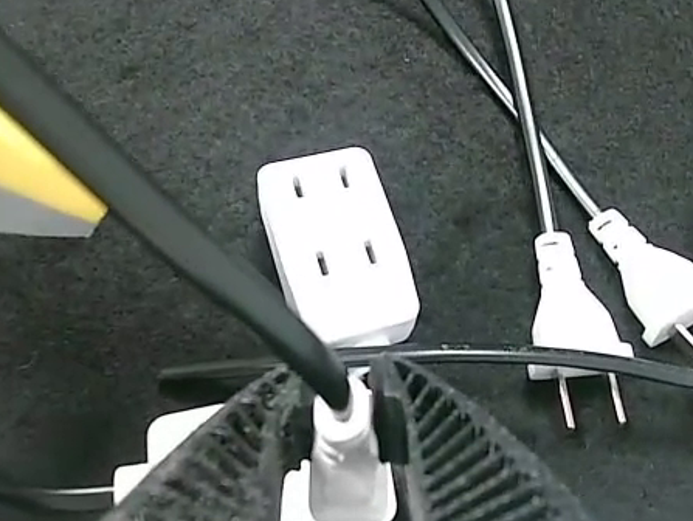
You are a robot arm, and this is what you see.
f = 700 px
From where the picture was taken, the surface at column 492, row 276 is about 19 cm away.
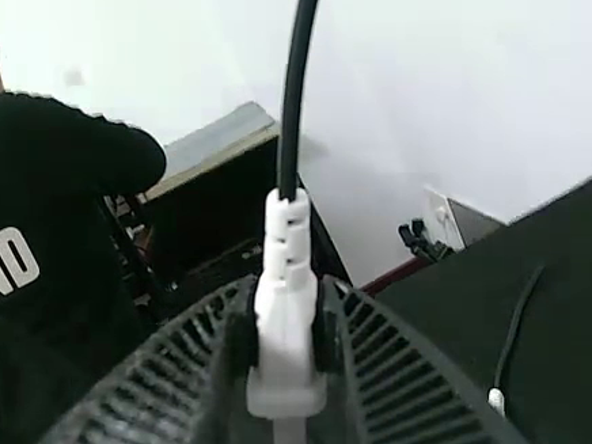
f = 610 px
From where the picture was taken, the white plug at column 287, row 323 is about 12 cm away.
